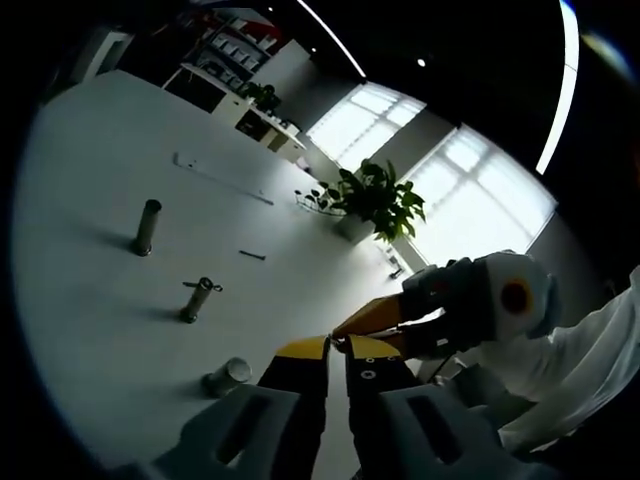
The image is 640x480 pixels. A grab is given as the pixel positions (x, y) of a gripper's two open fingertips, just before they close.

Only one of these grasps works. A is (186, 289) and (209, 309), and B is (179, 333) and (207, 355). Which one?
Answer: A

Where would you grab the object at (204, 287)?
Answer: [[174, 283], [218, 320]]

